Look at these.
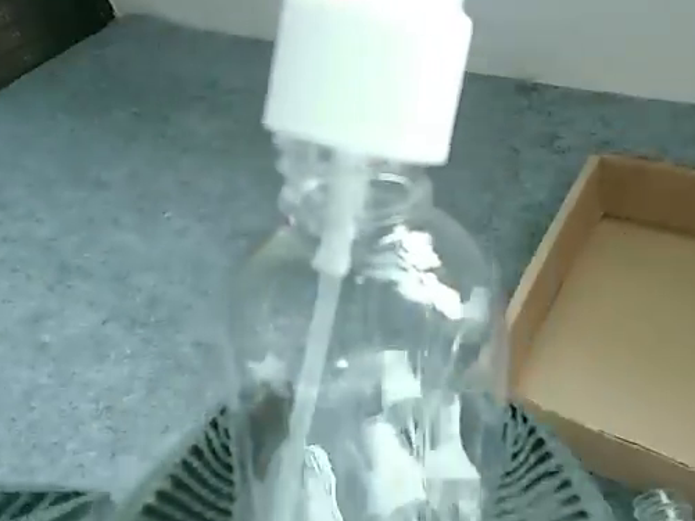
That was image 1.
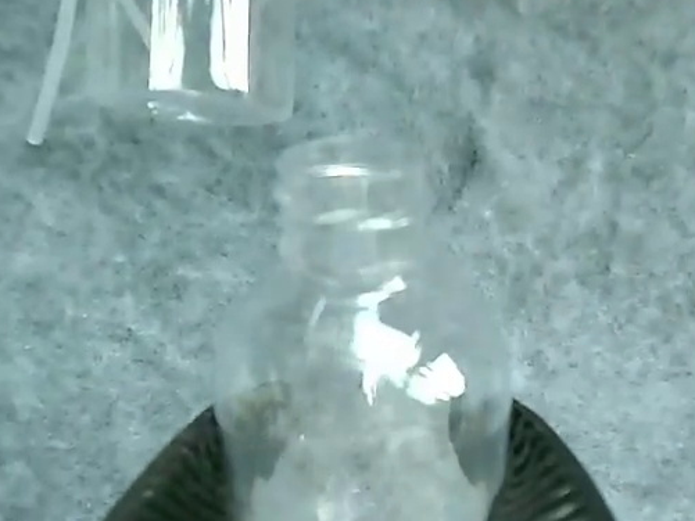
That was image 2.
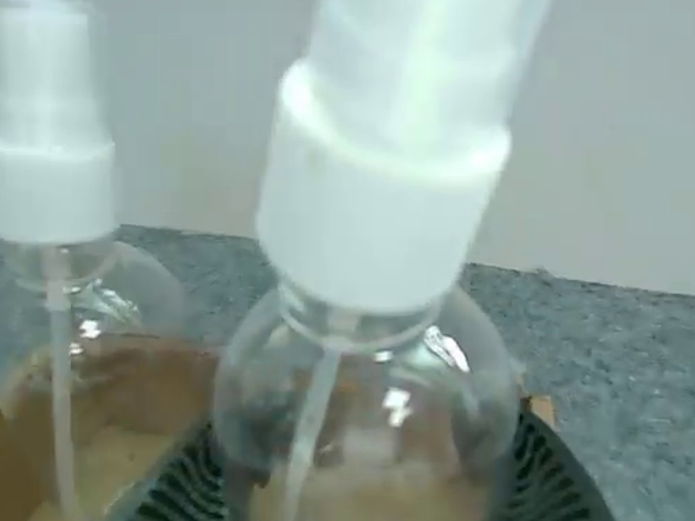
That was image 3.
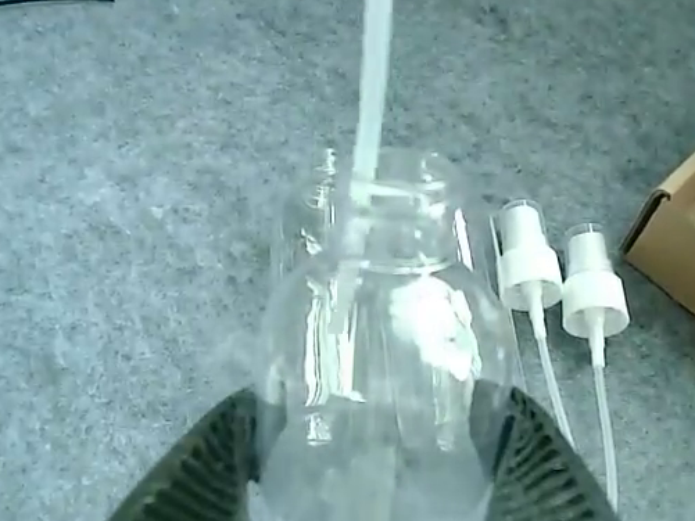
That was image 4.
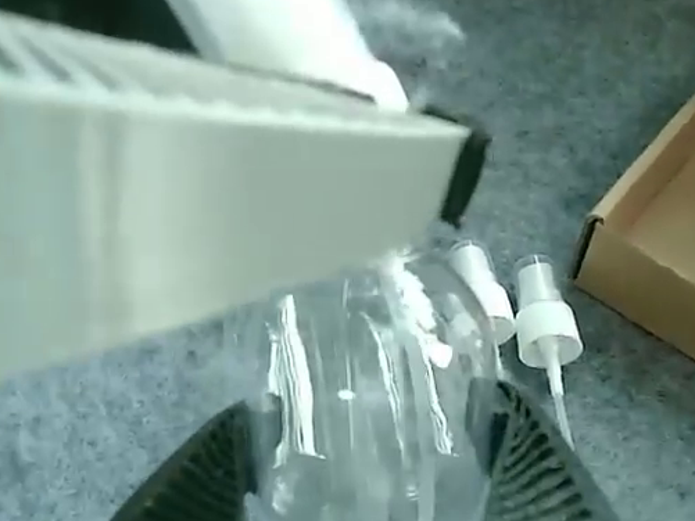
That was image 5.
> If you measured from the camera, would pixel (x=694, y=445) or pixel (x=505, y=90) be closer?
Pixel (x=694, y=445).
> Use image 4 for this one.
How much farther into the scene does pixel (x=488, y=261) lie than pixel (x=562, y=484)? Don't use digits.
Fifteen centimetres.
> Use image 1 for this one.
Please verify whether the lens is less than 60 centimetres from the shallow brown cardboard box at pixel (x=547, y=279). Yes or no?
Yes.
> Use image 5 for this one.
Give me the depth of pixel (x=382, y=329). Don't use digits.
Twelve centimetres.
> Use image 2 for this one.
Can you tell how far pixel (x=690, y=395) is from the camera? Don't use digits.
Seventeen centimetres.
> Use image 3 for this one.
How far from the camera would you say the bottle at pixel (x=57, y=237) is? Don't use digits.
Twelve centimetres.
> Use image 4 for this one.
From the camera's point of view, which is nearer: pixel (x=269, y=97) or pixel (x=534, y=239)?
Pixel (x=534, y=239).
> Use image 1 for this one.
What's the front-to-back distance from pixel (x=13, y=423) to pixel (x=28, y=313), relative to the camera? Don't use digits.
Six centimetres.
